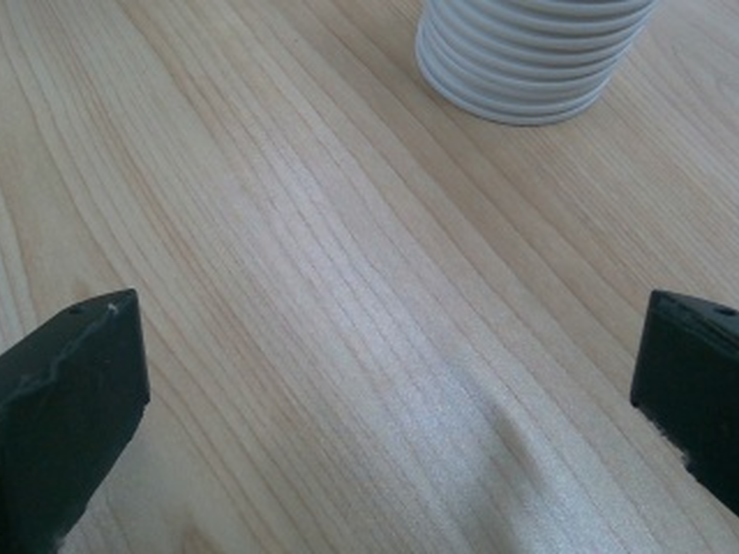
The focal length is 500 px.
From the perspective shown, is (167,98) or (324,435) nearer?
(324,435)

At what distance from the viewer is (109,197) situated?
15.3cm

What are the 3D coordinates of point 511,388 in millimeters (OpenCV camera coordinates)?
(37, 30, 135)

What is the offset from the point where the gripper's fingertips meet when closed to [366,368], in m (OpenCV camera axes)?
(-0.004, 0.018, 0.022)

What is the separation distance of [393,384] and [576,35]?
0.11m

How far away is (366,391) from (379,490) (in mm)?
24

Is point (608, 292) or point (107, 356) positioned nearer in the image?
point (107, 356)

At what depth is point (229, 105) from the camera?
0.17 m

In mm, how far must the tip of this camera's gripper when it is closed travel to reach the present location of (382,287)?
33

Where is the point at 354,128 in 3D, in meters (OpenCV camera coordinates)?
(-0.005, -0.051, 0.173)

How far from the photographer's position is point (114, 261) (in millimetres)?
143

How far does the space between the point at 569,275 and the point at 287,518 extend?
0.10 metres

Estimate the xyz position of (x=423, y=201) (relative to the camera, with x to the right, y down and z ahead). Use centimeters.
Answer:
(1.7, -2.4, 16.1)

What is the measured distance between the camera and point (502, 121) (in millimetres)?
177

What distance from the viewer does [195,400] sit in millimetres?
127

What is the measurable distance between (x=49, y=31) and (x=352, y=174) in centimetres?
13.5

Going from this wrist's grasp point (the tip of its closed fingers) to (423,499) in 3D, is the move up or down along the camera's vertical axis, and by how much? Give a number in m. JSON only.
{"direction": "down", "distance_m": 0.047}

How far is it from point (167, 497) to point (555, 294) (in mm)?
117

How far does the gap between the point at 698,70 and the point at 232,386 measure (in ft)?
0.68

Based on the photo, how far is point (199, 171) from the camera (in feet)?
0.53

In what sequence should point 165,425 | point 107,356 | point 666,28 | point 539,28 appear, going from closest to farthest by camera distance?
point 107,356 → point 165,425 → point 539,28 → point 666,28

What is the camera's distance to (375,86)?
7.23 inches

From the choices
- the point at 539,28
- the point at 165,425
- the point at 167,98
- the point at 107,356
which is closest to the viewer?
the point at 107,356

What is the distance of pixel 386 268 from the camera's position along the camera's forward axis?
0.488 feet

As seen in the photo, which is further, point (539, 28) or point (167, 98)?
point (167, 98)

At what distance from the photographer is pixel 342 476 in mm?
121

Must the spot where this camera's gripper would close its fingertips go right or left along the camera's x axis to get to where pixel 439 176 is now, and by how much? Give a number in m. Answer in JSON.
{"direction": "right", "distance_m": 0.020}
